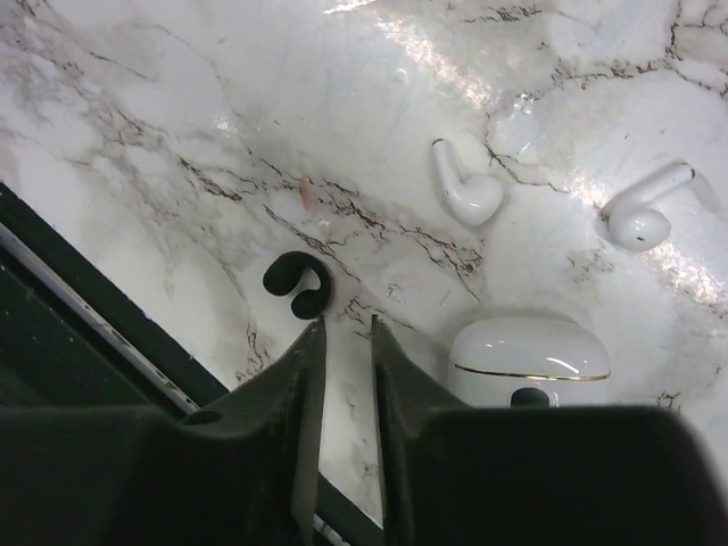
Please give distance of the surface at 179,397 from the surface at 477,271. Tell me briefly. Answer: About 0.149 metres apart.
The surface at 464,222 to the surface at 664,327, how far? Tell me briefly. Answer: Just about 0.079 metres.
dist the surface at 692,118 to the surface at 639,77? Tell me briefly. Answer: Best guess: 0.021 metres.
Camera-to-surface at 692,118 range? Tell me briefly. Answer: Somewhere near 0.141 metres.
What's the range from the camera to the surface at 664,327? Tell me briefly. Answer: Estimated at 0.156 metres.
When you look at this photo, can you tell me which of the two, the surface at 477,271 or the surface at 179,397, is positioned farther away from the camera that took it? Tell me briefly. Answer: The surface at 179,397.
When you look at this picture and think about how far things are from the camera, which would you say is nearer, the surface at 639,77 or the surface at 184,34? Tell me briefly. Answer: Pretty sure it's the surface at 639,77.
